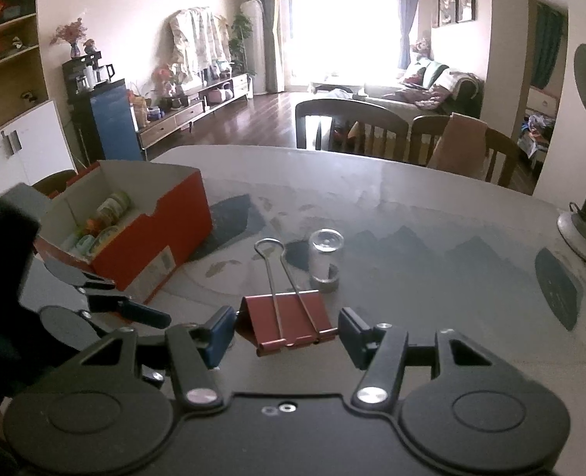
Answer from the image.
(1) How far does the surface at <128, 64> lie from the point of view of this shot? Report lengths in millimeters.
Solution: That's 2249 mm.
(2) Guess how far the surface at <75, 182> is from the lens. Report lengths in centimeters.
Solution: That's 42.5 cm.
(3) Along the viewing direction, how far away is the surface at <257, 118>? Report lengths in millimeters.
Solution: Estimated at 3532 mm.
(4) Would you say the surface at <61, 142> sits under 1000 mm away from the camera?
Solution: No.
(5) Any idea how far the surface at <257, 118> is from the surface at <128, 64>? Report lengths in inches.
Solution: 71.3 in
